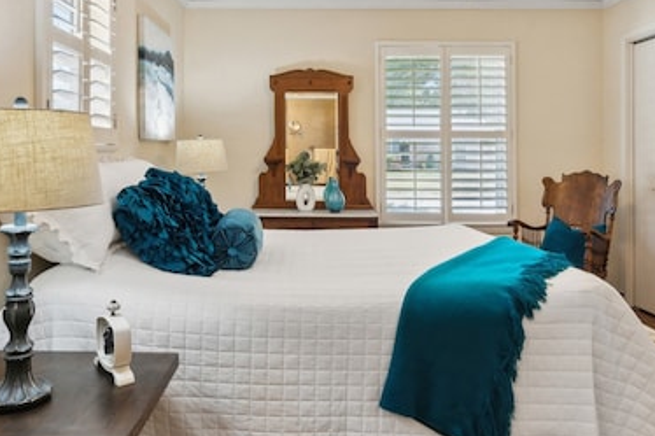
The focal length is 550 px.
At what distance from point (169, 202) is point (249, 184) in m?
2.45

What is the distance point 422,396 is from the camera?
5.48 ft

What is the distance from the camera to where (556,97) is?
432 centimetres

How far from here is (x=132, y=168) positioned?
8.00ft

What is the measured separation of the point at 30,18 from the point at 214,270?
3.71 feet

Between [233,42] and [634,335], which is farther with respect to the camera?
[233,42]

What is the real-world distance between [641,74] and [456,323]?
3252mm

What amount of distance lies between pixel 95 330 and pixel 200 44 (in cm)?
324

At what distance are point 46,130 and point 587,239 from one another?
343 centimetres

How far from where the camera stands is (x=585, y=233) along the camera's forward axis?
3.75m

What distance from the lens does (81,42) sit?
8.19 feet

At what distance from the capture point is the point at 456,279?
1.80 meters

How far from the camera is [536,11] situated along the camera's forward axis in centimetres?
425

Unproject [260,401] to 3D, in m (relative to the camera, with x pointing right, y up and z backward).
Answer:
(-0.19, -0.54, -1.75)

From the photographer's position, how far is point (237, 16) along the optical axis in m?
4.44

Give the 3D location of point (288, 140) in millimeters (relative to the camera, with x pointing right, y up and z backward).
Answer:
(-302, 626, -4469)

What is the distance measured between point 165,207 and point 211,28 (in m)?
2.81

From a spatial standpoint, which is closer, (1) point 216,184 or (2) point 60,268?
(2) point 60,268

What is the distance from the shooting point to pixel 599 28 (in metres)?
4.23

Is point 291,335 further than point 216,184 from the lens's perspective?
No

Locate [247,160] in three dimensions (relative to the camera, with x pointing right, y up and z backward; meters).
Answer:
(-0.63, 0.48, -4.56)
